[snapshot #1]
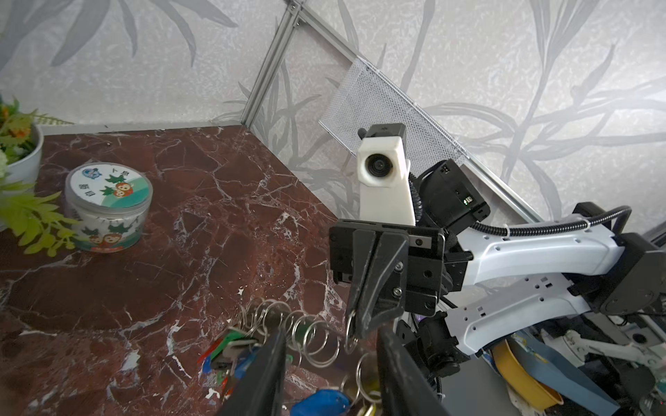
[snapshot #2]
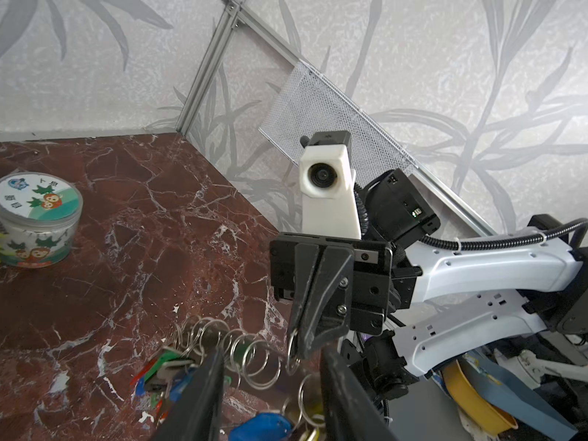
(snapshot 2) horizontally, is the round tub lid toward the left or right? Left.
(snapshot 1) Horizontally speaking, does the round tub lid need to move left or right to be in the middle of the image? Right.
